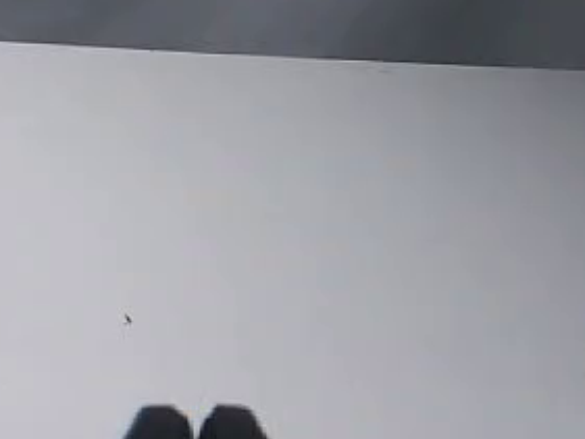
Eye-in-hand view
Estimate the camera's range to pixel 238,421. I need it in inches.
The depth is 4.3 in.

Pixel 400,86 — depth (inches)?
Roughly 27.2 in.

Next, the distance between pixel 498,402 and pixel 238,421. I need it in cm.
Approximately 34.4 cm.

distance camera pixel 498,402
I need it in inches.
It's about 17.2 in away.

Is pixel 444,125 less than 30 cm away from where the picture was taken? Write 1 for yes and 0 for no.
0

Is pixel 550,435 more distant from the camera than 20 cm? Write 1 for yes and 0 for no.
1

